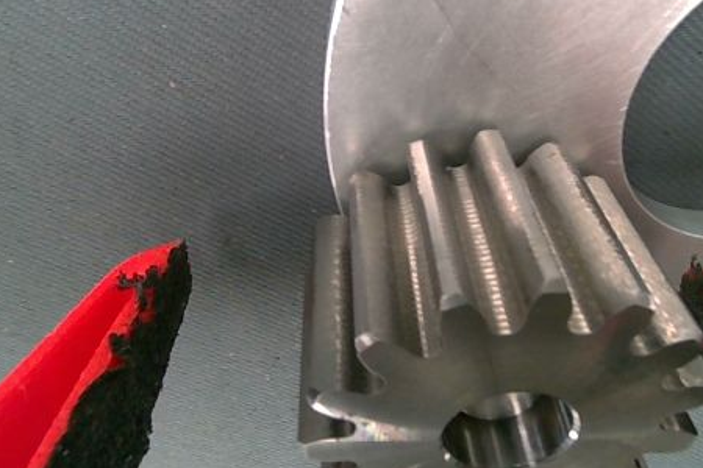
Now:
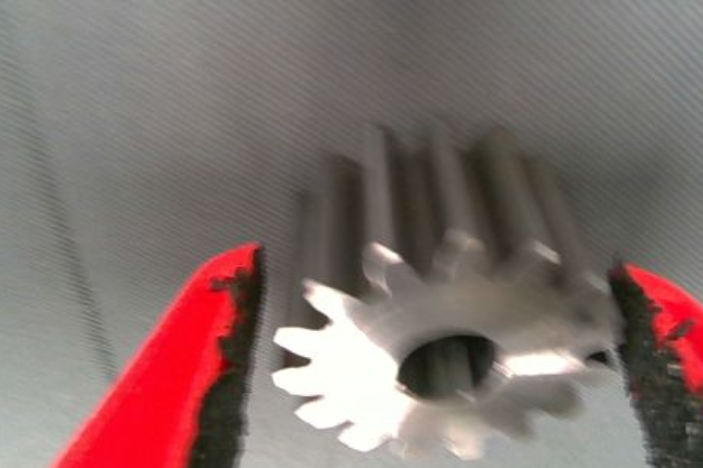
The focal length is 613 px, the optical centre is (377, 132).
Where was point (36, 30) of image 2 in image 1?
out of view
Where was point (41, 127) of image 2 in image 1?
out of view
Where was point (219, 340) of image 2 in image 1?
on the gripper
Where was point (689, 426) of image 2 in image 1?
on the gripper
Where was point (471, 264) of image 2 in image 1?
moved
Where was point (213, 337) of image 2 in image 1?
on the gripper
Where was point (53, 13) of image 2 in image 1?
out of view
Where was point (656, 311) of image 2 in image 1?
on the gripper
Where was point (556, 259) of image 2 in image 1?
on the gripper
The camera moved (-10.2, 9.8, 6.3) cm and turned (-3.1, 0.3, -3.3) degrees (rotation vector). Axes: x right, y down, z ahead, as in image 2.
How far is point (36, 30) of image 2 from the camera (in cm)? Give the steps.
In image 1: out of view, so can't triangulate
Estimated depth ≈ 8.6 cm
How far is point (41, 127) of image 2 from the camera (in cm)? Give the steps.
In image 1: out of view, so can't triangulate
Estimated depth ≈ 9.5 cm
